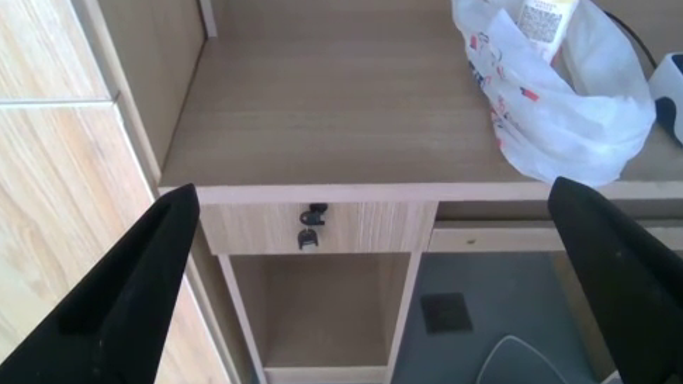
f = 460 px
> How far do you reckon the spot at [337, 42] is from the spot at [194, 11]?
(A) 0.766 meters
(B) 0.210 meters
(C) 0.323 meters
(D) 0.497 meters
(B)
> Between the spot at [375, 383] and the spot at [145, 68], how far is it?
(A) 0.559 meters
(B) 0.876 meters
(B)
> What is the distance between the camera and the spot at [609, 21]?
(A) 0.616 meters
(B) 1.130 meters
(A)
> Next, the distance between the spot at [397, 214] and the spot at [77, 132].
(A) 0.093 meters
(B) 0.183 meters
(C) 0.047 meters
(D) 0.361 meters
(D)
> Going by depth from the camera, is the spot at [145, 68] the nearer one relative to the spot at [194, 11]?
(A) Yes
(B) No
(A)
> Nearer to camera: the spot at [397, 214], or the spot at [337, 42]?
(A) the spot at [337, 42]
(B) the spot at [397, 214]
(B)
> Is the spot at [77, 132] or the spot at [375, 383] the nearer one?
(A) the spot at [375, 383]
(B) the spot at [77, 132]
(B)
